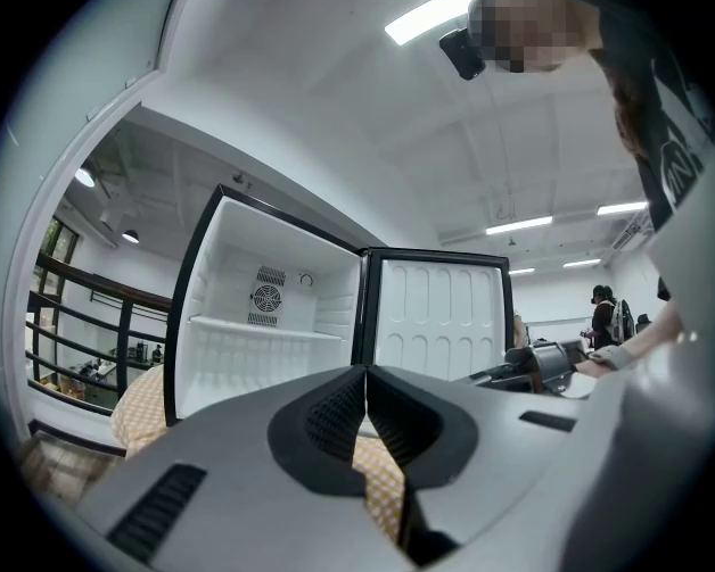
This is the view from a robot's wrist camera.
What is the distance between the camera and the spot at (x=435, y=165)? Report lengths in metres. 2.024 m
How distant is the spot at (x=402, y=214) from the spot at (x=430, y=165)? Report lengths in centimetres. 83.9 cm
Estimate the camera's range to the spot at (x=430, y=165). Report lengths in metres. 2.045 m
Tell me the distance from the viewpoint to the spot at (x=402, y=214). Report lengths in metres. 2.431 m
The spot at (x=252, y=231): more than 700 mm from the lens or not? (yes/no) No
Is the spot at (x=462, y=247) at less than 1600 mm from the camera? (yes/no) No
